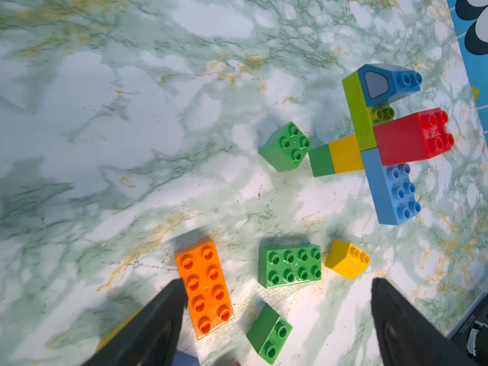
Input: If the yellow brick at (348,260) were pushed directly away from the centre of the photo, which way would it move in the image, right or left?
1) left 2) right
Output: 2
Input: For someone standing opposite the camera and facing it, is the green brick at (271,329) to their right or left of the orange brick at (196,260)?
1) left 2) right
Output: 1
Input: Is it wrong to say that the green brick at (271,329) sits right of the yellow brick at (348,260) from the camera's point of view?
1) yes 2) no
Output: 1
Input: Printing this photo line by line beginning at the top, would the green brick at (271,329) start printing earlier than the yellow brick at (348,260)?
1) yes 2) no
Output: 2
